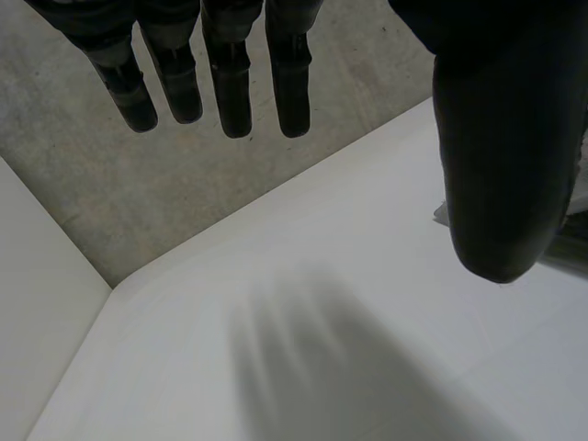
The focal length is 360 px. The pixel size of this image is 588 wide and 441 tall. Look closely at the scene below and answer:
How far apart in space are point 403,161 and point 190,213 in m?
0.391

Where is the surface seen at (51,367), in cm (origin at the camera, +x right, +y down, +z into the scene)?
(-27.4, 16.3, 40.3)

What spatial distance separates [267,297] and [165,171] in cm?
40.5

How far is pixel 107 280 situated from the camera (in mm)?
654

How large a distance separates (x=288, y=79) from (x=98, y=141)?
1.801ft

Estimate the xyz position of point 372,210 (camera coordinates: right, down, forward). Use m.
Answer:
(0.078, -0.013, 0.365)

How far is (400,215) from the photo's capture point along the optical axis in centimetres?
32.9

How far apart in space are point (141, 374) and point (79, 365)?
0.500 ft

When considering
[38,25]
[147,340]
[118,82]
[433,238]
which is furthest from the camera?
[38,25]

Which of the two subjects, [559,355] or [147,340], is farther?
[147,340]

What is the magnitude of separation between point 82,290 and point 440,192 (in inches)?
20.86

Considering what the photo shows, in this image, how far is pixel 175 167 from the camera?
24.85 inches

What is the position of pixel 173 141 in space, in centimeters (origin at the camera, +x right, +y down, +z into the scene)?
(-20.9, -14.1, 61.9)

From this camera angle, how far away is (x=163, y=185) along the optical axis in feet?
2.082

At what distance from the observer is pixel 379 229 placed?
0.324 metres

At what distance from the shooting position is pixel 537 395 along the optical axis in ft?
0.476

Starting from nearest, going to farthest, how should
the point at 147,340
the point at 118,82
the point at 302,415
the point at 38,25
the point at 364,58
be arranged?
the point at 118,82 → the point at 302,415 → the point at 147,340 → the point at 38,25 → the point at 364,58

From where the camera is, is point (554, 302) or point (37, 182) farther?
point (37, 182)

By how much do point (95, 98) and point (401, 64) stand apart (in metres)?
0.541

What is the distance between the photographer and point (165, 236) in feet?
2.162

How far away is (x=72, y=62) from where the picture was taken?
556mm

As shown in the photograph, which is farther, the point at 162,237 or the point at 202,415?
the point at 162,237

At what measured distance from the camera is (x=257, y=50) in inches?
24.07
